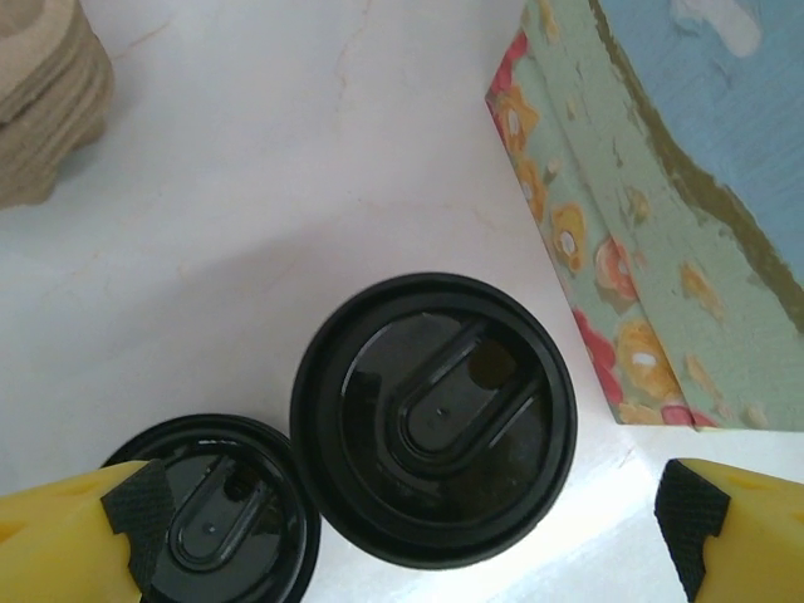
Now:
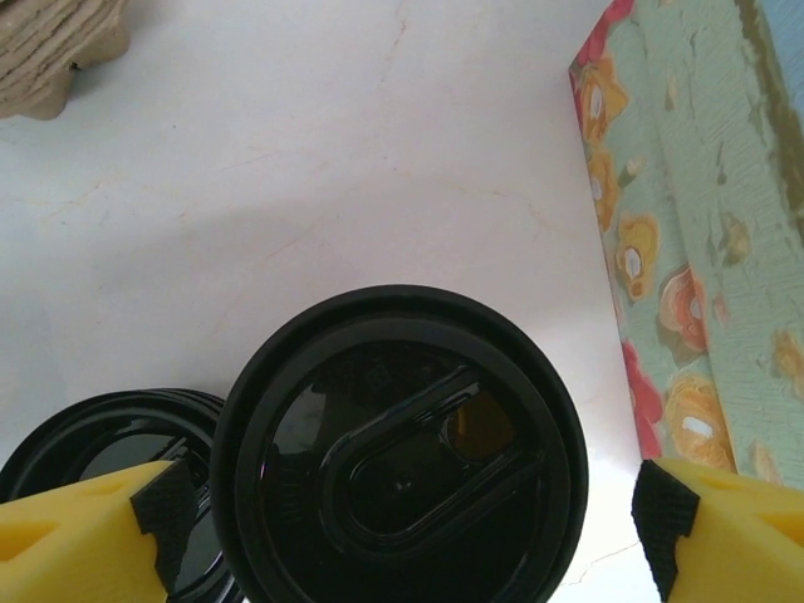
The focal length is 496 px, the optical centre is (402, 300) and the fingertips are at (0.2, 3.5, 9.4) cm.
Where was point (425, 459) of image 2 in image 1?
[459, 393]
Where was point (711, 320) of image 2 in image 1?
[635, 271]
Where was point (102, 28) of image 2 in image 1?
[95, 117]
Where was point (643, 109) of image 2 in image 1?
[552, 122]
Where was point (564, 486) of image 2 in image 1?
[559, 396]
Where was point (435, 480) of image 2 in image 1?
[470, 407]
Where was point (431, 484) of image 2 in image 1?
[465, 411]
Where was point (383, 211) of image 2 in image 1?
[356, 236]
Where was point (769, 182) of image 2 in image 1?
[651, 159]
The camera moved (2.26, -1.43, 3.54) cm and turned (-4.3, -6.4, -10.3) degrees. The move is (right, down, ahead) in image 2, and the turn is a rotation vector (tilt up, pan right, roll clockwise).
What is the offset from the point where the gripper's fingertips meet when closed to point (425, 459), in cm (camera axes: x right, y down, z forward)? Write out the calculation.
Match in image 1: (459, 393)
Lens distortion: small
Without the rotation = (459, 393) rotated by (4.3, 6.4, 10.3) degrees = (500, 370)
Parallax in y = 370 - 459 = -89 px
Pixels from centre = 370 - 300 = 70 px
Depth = (focal length * move down - pixels from centre * move ahead) / parallax = (496 * (-1.43) - 70 * 3.54) / (-89) = (-709.28 - 247.8) / (-89) = -957.08 / (-89) = 10.8 cm
Right of the camera = (x - centre x) * depth / focal length = (425 - 402) * 10.8 / 496 = 0.5 cm
Down from the camera = (y - centre y) * depth / focal length = (459 - 300) * 10.8 / 496 = 3.5 cm
Offset = (right, down, depth) - fingertips = (0.5, 3.5, 10.8) - (0.2, 3.5, 9.4) = (0.3, 0.0, 1.4) cm
Between the fingers? maybe
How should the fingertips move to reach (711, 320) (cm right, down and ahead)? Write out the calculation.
Match in image 1: (635, 271)
Lens distortion: small
Without the rotation = (635, 271) rotated by (4.3, 6.4, 10.3) degrees = (713, 281)
Parallax in y = 281 - 320 = -39 px
Pixels from centre = 281 - 300 = -19 px
Depth = (focal length * move down - pixels from centre * move ahead) / parallax = (496 * (-1.43) - (-19) * 3.54) / (-39) = (-709.28 - (-67.26)) / (-39) = -642.02 / (-39) = 16.5 cm
Right of the camera = (x - centre x) * depth / focal length = (711 - 402) * 16.5 / 496 = 10.3 cm
Down from the camera = (y - centre y) * depth / focal length = (320 - 300) * 16.5 / 496 = 0.7 cm
Offset = (right, down, depth) - fingertips = (10.3, 0.7, 16.5) - (0.2, 3.5, 9.4) = (10.1, -2.8, 7.1) cm
Between the fingers? no
